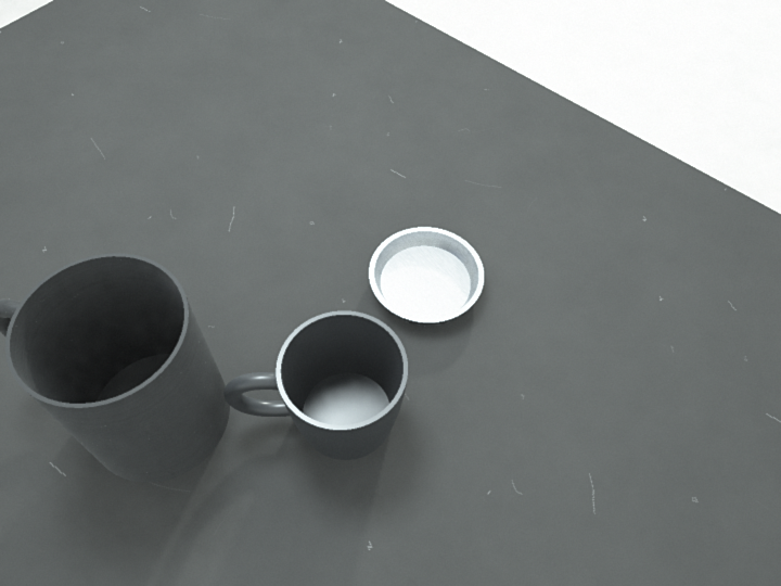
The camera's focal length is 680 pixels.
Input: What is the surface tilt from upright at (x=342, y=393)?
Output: 90 deg.
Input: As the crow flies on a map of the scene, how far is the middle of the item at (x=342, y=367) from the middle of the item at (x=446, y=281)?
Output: 11.3 cm.
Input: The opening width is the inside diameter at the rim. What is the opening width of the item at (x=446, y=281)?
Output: 7.4 cm.
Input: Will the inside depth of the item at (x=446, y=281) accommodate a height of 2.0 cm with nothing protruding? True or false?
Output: False.
